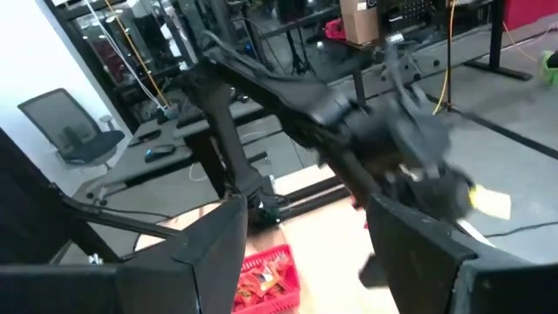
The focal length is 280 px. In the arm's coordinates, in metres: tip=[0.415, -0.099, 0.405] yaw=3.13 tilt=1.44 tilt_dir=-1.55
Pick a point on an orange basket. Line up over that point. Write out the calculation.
Orange basket: pixel (288, 301)
Going straight down, the gripper lands: below the picture
Offset right in the picture: about -0.116 m
Offset up in the picture: about 0.227 m
Picture right, in the arm's axes = (cos(yaw), sin(yaw)) = (cos(3.13), sin(3.13)) = (-1.000, 0.012)
Picture up, in the arm's axes = (-sin(yaw), cos(yaw)) = (-0.012, -1.000)
Move = offset right * picture right + offset up * picture up = -0.116 * (-1.000, 0.012) + 0.227 * (-0.012, -1.000) = (0.113, -0.228) m
New position = tip + move = (0.415, -0.099) + (0.113, -0.228) = (0.528, -0.327) m
Distance to move = sqrt(0.113^2 + (-0.228)^2) = 0.254 m
Lined up to begin with (within 0.02 m)? 0.254 >= 0.02, so no
